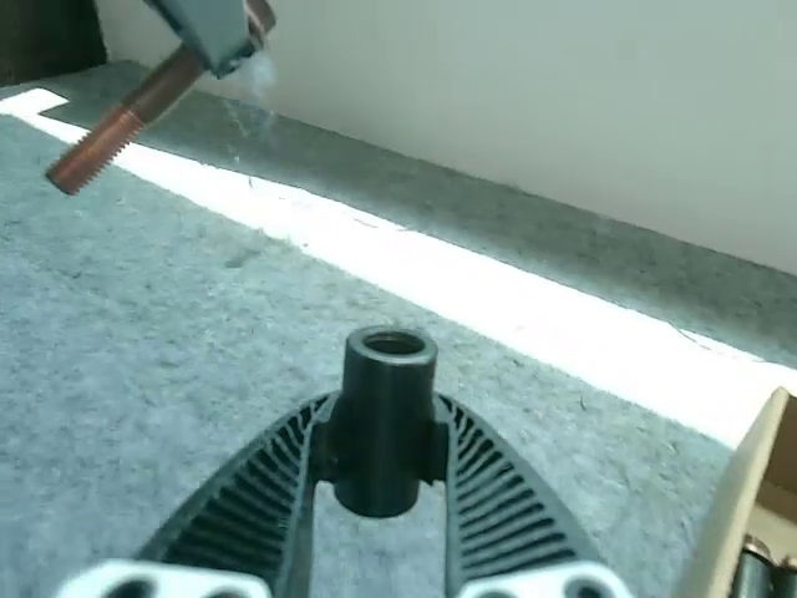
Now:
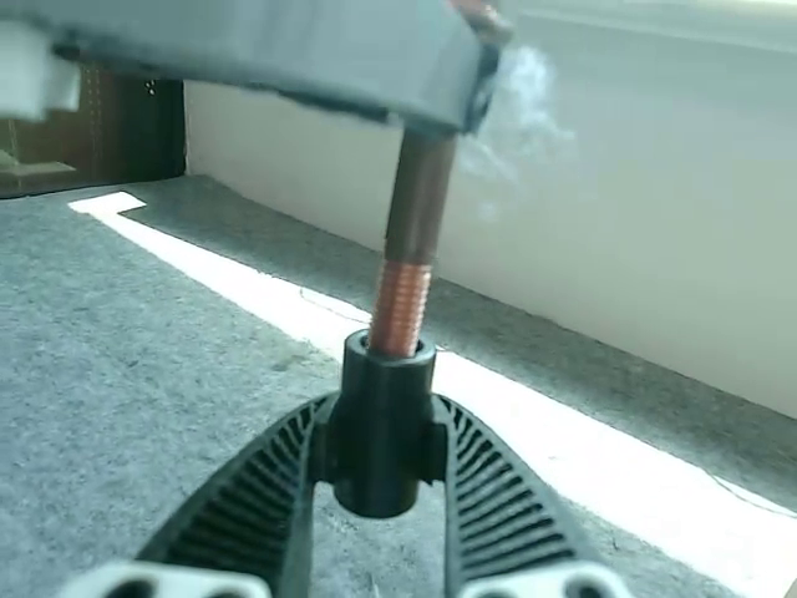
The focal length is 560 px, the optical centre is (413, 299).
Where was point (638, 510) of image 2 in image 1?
[604, 367]
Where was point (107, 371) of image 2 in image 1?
[50, 286]
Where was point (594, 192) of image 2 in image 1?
[555, 40]
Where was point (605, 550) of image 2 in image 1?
[573, 410]
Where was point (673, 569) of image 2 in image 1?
[639, 422]
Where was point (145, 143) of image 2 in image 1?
[57, 31]
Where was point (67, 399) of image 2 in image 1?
[12, 318]
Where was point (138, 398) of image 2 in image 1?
[87, 310]
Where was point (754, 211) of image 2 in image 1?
[723, 47]
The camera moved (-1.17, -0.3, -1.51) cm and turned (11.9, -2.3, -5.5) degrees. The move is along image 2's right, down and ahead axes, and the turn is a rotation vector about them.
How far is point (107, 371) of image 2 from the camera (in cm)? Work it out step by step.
In image 1: (50, 286)
Lens distortion: small
Corrected for the turn = (50, 286) rotated by (-11.9, 2.3, 5.5) degrees = (75, 369)
Shift in x = 75 - 107 = -32 px
Pixels from centre = 75 - 413 = -338 px
Depth = (focal length * move right - pixels from centre * move ahead) / shift = (560 * (-1.17) - (-338) * (-1.51)) / (-32) = (-655.2 - 510.38) / (-32) = -1165.58 / (-32) = 36.4 cm
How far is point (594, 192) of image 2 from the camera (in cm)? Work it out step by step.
In image 1: (555, 40)
Lens distortion: small
Corrected for the turn = (555, 40) rotated by (-11.9, 2.3, 5.5) degrees = (586, 183)
Shift in y = 183 - 192 = -9 px, too small to triangulate
Depth ~ 46.4 cm
